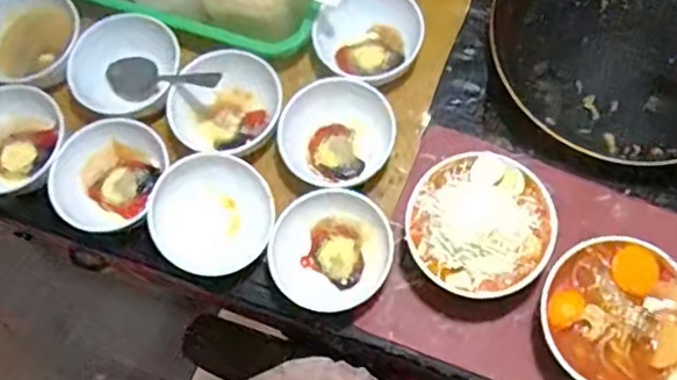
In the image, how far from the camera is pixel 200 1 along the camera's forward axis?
601mm

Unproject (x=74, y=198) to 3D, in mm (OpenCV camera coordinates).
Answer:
(-215, 6, 570)

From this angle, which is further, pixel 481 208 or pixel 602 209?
pixel 602 209

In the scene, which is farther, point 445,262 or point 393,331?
point 393,331

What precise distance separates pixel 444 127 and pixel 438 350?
190 mm

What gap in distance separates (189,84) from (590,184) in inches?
13.79

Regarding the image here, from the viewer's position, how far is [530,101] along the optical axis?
565 mm

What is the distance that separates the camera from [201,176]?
54.4 cm

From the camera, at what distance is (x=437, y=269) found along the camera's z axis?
1.557ft

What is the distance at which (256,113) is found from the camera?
0.602 metres

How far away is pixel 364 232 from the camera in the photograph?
1.758 ft

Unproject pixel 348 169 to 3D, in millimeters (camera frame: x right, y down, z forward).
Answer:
(10, -18, 565)

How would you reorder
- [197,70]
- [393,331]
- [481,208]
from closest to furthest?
[481,208] → [393,331] → [197,70]

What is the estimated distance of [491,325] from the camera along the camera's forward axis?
0.517 m

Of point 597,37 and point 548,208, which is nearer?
point 548,208

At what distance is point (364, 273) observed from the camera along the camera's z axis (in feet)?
1.751

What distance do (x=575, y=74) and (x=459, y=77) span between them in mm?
105

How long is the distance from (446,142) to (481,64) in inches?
3.18

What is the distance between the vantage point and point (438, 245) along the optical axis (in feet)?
1.558

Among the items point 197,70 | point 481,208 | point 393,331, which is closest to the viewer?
point 481,208

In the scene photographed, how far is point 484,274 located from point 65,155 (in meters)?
0.349

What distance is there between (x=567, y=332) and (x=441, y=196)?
0.131 m

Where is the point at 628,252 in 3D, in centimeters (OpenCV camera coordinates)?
(21.1, 4.6, 46.1)
